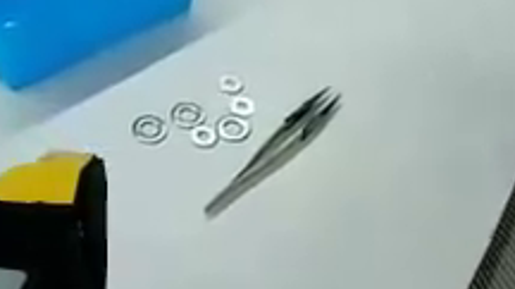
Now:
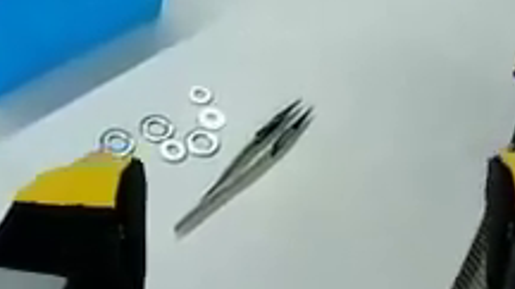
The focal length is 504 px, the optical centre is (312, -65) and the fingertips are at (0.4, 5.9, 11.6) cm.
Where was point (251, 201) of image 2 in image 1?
[280, 185]
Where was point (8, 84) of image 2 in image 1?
[42, 73]
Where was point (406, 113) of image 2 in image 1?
[432, 105]
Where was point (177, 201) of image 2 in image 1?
[207, 184]
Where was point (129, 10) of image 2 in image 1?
[161, 3]
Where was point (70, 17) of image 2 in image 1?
[103, 9]
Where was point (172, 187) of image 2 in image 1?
[202, 171]
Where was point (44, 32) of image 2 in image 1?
[77, 23]
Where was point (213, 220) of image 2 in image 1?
[243, 202]
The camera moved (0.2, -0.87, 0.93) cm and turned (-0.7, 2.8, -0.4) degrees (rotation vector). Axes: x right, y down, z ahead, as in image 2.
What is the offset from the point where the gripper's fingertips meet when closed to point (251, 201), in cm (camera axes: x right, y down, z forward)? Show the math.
Same point in image 1: (280, 185)
Lens distortion: too large to triangulate
Estimated depth ≈ 23.6 cm
Right of the camera ≈ -3.2 cm
Down from the camera ≈ 13.9 cm
Offset = (right, down, depth) - fingertips = (-3.2, 13.9, 23.6) - (0.4, 5.9, 11.6) = (-3.6, 8.0, 12.0) cm
Between the fingers? no
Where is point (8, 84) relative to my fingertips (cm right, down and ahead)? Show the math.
Same point in image 1: (42, 73)
Lens distortion: too large to triangulate
Estimated depth ≈ 24.5 cm
Right of the camera ≈ -17.7 cm
Down from the camera ≈ 8.7 cm
Offset = (right, down, depth) - fingertips = (-17.7, 8.7, 24.5) - (0.4, 5.9, 11.6) = (-18.1, 2.8, 12.9) cm
Between the fingers? no
